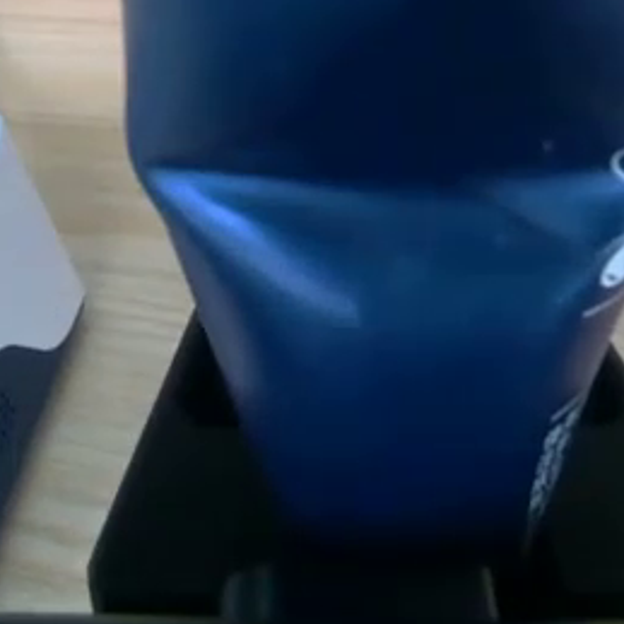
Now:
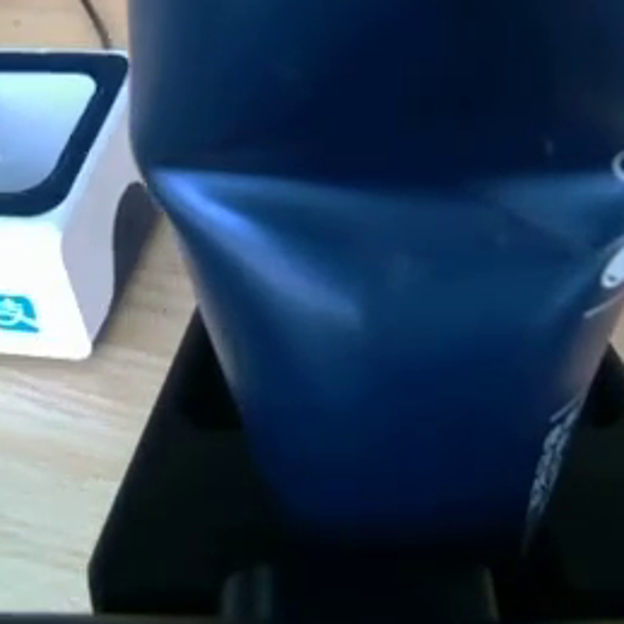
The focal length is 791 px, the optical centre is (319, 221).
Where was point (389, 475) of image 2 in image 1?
on the gripper
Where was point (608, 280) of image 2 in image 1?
on the gripper
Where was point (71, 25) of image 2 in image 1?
out of view
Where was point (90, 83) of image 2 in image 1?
out of view
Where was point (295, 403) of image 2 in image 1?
on the gripper
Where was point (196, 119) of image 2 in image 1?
on the gripper
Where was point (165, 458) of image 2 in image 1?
on the gripper
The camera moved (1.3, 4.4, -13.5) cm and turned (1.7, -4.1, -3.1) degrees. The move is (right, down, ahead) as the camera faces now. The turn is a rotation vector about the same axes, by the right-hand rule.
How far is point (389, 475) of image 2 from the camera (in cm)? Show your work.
Match in image 1: it moves with the camera, so can't triangulate
Depth by eye ≈ 6.3 cm
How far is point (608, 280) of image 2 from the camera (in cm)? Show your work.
Match in image 1: it moves with the camera, so can't triangulate
Depth by eye ≈ 5.6 cm
